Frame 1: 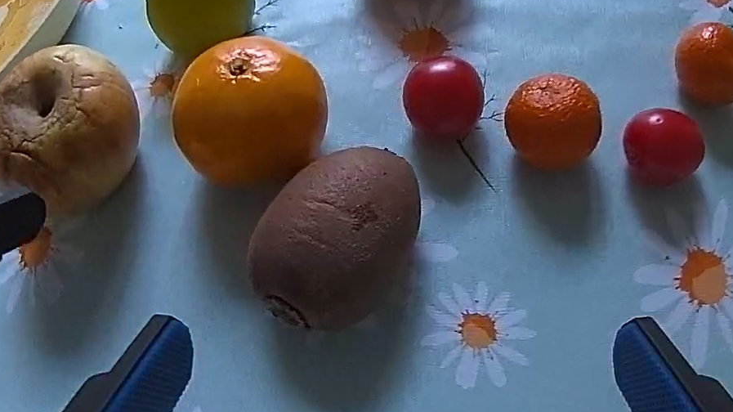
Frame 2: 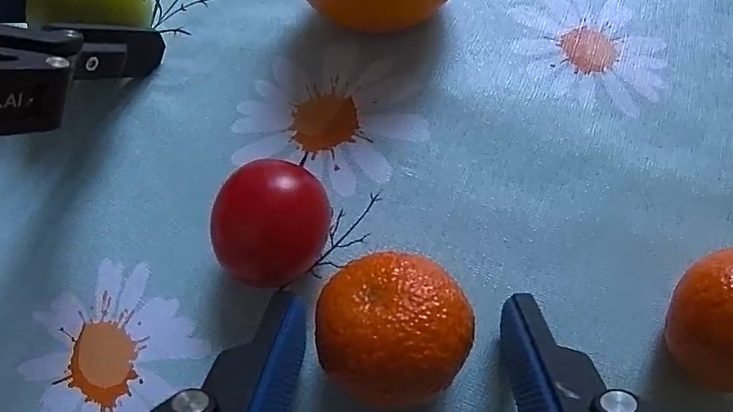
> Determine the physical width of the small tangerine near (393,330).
roughly 3.4cm
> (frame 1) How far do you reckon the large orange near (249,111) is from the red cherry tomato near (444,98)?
roughly 6.9cm
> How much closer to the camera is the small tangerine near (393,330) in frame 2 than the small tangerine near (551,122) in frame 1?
6.9cm
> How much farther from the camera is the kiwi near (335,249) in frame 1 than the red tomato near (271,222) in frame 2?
2.7cm
